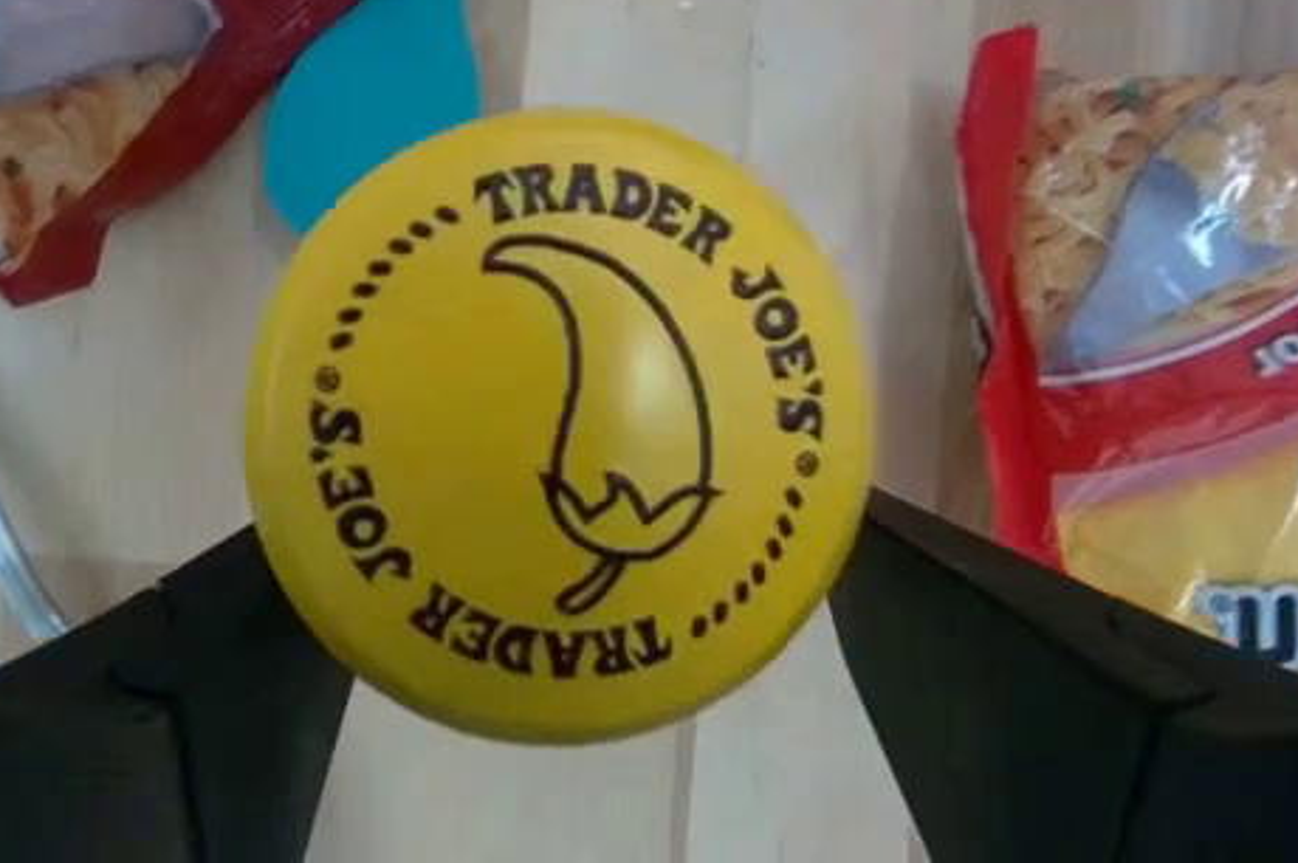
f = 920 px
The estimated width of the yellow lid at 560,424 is 5 centimeters.
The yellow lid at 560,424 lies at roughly 7 centimeters from the camera.
